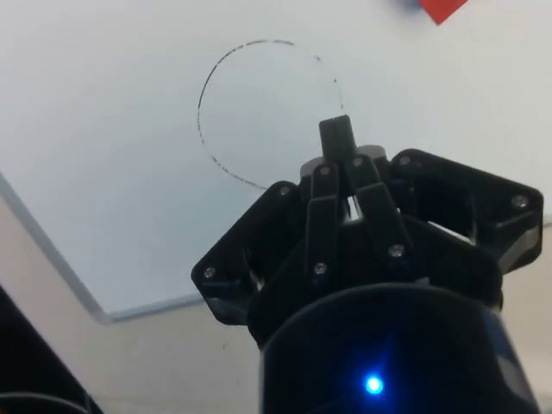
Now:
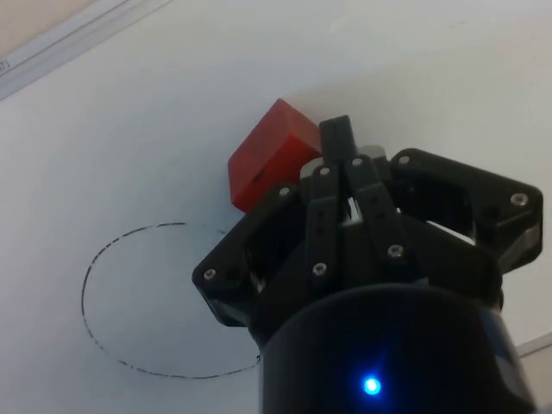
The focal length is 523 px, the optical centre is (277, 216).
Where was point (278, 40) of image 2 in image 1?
out of view
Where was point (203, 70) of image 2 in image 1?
out of view
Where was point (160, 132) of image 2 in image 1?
out of view
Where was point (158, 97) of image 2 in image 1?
out of view
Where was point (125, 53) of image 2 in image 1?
out of view
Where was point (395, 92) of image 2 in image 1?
out of view
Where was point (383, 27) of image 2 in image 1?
out of view
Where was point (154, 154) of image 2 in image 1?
out of view
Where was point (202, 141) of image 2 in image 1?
out of view
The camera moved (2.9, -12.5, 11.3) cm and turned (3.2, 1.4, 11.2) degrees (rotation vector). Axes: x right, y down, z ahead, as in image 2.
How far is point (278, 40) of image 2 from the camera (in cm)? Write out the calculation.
Same point in image 1: out of view, so can't triangulate
Depth ≈ 26.8 cm
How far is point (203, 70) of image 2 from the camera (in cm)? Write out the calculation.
Same point in image 1: out of view, so can't triangulate
Depth ≈ 27.2 cm
